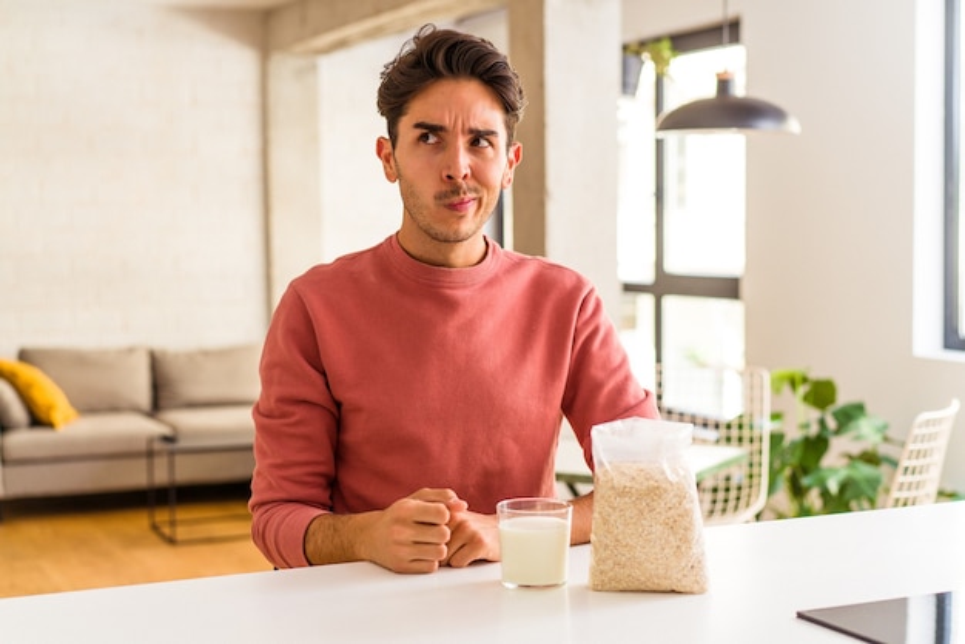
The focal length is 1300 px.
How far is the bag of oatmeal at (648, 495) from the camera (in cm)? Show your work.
Edges: (648, 419), (648, 591)
Actual span ≈ 18.4 cm
Apparent span = 591 - 419 = 172 px
Depth = focal length * actual span / apparent span = 1300 * 18.4 / 172 = 139.1 cm
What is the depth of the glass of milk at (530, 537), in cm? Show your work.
Edges: (534, 498), (534, 587)
Actual span ≈ 9.7 cm
Apparent span = 587 - 498 = 89 px
Depth = focal length * actual span / apparent span = 1300 * 9.7 / 89 = 141.7 cm
